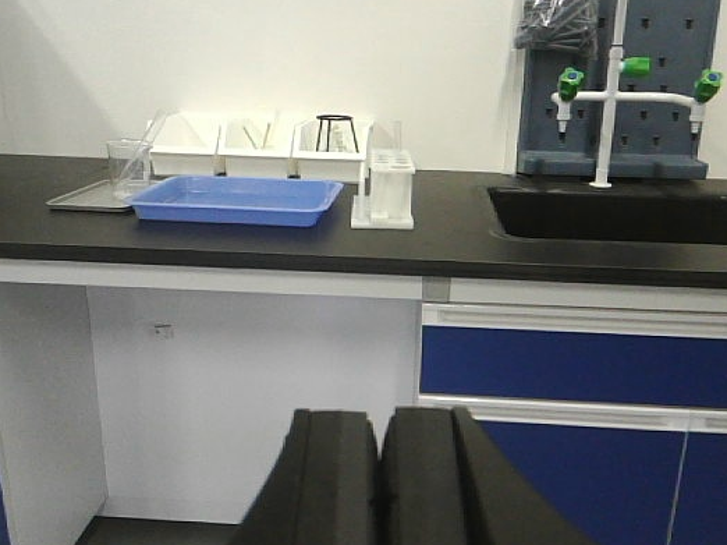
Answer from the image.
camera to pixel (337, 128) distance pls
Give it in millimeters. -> About 1493 millimeters.
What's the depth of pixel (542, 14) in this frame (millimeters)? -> About 1430 millimeters from the camera.
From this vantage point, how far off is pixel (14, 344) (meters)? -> I'd say 1.146 meters.
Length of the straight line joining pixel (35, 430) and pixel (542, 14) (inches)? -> I'd say 49.5 inches.
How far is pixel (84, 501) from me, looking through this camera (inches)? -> It's about 56.2 inches away.
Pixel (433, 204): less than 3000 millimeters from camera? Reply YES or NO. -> YES
